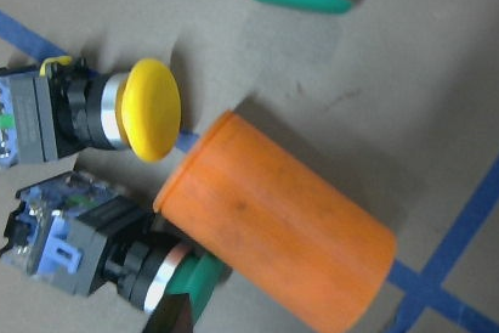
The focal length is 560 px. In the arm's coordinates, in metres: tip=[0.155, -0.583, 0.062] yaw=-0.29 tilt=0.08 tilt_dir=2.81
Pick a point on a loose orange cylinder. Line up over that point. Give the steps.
Loose orange cylinder: pixel (277, 227)
Where the gripper would land: (359, 257)
Error right in the image ~ -0.027 m
Error up in the image ~ 0.012 m
Image right, in the arm's axes = (cos(yaw), sin(yaw)) = (cos(-0.29), sin(-0.29)) = (0.958, -0.286)
Image up, in the arm's axes = (-sin(yaw), cos(yaw)) = (0.286, 0.958)
Move = error right * image right + error up * image up = -0.027 * (0.958, -0.286) + 0.012 * (0.286, 0.958) = (-0.022, 0.019) m
New position = tip + move = (0.155, -0.583) + (-0.022, 0.019) = (0.133, -0.564) m
Distance to move = sqrt((-0.022)**2 + 0.019**2) = 0.029 m
Lined up before moving (within 0.02 m)? 0.029 >= 0.02, so no
